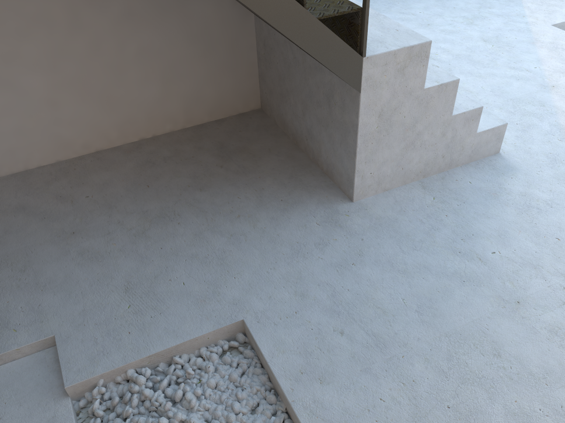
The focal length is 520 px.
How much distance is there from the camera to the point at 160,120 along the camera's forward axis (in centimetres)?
316

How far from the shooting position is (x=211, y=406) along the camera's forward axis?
5.95 ft

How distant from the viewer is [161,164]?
9.67 feet

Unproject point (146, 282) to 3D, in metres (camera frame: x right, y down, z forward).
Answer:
(-0.59, 0.31, 2.22)

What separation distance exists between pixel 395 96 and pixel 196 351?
4.58ft

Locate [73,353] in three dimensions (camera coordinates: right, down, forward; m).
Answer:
(-0.80, 0.55, 1.93)

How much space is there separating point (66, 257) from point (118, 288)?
357 mm

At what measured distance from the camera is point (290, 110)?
299cm

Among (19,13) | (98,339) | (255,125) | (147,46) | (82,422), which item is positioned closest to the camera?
(82,422)

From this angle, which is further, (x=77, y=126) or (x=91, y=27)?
(x=77, y=126)

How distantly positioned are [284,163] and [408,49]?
0.94 meters

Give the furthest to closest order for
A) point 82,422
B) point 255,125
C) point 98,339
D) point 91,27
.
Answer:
point 255,125 > point 91,27 > point 98,339 > point 82,422

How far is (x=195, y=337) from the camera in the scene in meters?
1.97

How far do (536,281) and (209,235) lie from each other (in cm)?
145

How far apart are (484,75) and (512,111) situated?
0.51m

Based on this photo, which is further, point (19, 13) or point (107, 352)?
point (19, 13)

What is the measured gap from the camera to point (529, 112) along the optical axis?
10.6ft

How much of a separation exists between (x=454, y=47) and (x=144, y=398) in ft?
11.3

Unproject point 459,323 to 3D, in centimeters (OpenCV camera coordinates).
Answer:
(69, 44, 197)

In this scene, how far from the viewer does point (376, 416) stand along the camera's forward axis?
168cm

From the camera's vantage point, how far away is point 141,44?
2.88 meters

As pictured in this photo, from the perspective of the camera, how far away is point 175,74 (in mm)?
3053

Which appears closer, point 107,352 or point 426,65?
point 107,352
